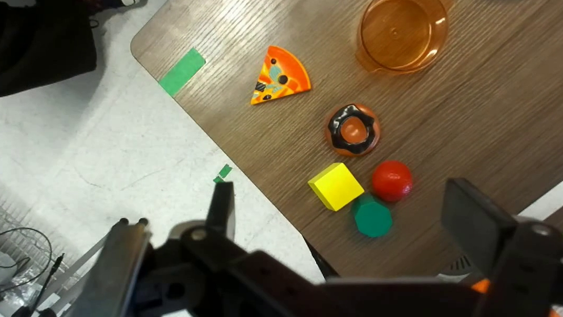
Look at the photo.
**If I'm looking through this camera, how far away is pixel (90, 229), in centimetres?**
124.9 centimetres, roughly.

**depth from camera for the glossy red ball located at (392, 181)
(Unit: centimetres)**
The camera is 41.2 centimetres from the glossy red ball located at (392, 181).

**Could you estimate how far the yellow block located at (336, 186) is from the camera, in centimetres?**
Roughly 42.5 centimetres.

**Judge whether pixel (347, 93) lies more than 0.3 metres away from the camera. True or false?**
True.

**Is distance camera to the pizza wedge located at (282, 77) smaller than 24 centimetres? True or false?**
False.

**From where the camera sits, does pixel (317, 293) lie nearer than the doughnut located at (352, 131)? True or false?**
True.

